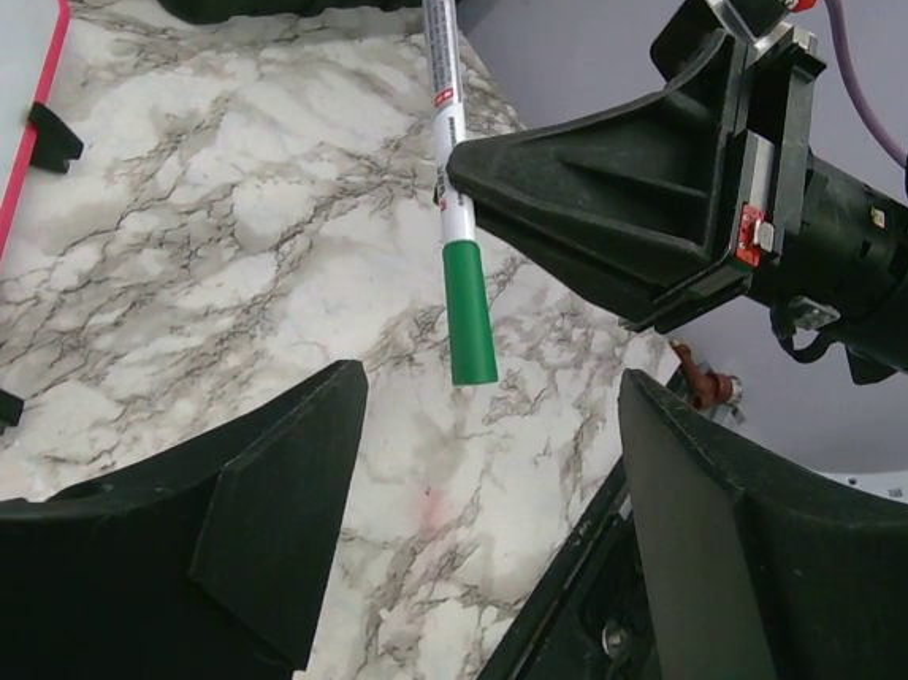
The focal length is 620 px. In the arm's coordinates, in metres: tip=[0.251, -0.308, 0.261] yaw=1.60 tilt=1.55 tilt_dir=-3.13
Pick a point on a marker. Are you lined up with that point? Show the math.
Marker: at (473, 359)
Where the gripper would land, going straight down: (156, 586)
Offset right in the image ≈ 0.007 m
Offset up in the image ≈ 0.018 m
Image right, in the arm's axes = (cos(yaw), sin(yaw)) = (cos(1.60), sin(1.60)) = (-0.029, 1.000)
Image up, in the arm's axes = (-sin(yaw), cos(yaw)) = (-1.000, -0.029)
Move = offset right × image right + offset up × image up = 0.007 × (-0.029, 1.000) + 0.018 × (-1.000, -0.029) = (-0.018, 0.006) m
Goal = tip + move = (0.251, -0.308) + (-0.018, 0.006) = (0.233, -0.302) m
Length of the move = √((-0.018)² + 0.006²) = 0.019 m
Lined up (within 0.02 m)? 0.019 < 0.02, so yes
